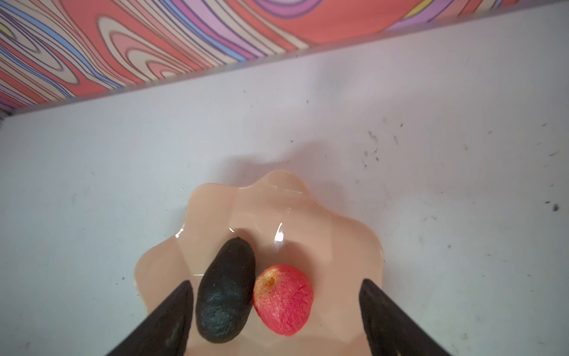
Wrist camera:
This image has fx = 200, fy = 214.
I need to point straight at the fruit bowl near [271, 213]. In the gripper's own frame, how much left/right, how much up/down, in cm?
0.1cm to the left; 5.2cm down

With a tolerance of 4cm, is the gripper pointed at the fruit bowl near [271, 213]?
no

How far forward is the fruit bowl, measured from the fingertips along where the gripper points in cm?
12.7cm

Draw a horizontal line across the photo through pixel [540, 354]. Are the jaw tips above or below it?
above

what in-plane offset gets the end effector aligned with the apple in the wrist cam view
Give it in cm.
0.9cm to the right; 7.8cm down

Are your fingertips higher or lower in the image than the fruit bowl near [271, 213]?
lower

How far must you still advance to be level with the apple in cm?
5.3cm

